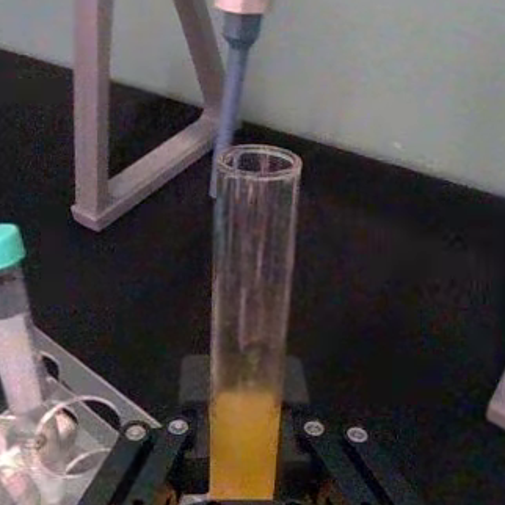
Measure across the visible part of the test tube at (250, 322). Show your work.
Actual span ≈ 1.6 cm
Edges: (211, 320), (286, 325)
Apparent span = sqrt((286 - 211)^2 + (325 - 320)^2) = 75 px
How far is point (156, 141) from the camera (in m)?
0.514
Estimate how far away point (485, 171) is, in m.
0.419
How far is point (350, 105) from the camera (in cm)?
46.0
